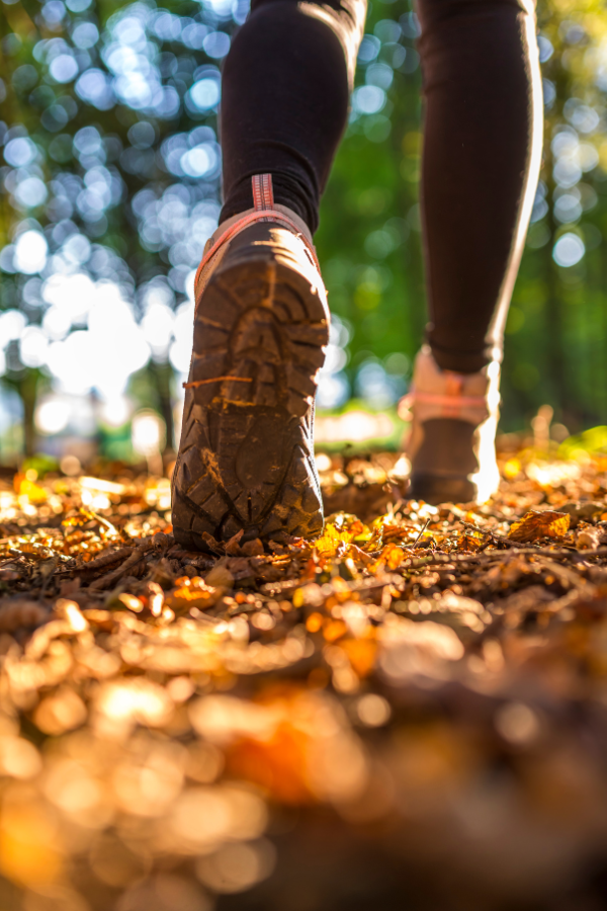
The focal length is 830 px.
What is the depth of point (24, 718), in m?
0.378
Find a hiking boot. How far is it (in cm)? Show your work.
Pixel: (254, 382)
Edges: (242, 540), (269, 178)
Size in pixels = √((269 - 242)² + (540 - 178)²) = 363 px
Real size ≈ 25.2 cm
Depth = focal length × real size / size in pixels = 830 × 25.2 / 363 = 57.6 cm
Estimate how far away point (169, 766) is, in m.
0.341
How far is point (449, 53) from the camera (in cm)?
71.5
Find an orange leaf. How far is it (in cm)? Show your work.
Pixel: (539, 526)
Edges: (508, 532), (570, 519)
Size in pixels = √((570 - 508)² + (532 - 519)²) = 63 px
Real size ≈ 4.9 cm
Depth = focal length × real size / size in pixels = 830 × 4.9 / 63 = 64.6 cm
